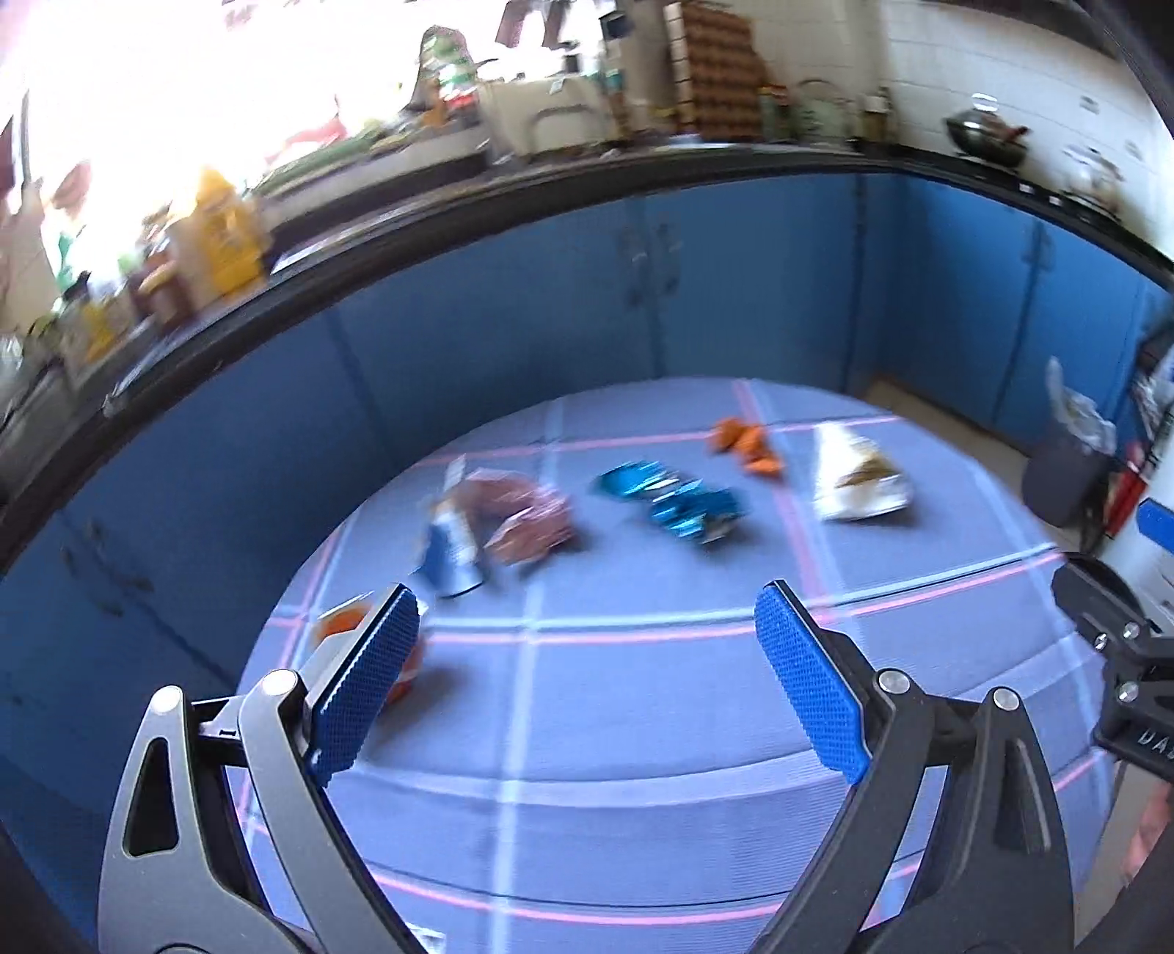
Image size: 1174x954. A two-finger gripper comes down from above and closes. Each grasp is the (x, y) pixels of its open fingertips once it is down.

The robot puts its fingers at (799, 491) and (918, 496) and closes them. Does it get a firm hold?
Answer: Yes

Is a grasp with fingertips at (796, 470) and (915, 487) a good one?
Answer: Yes

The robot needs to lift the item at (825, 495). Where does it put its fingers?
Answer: [[800, 456], [918, 500]]

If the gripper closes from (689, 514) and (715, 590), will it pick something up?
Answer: No

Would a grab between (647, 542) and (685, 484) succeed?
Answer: Yes

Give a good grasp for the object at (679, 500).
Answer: [[696, 569], [728, 486]]

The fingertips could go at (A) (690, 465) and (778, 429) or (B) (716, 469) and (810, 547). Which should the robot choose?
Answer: A

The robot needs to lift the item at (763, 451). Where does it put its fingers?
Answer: [[688, 440], [802, 459]]

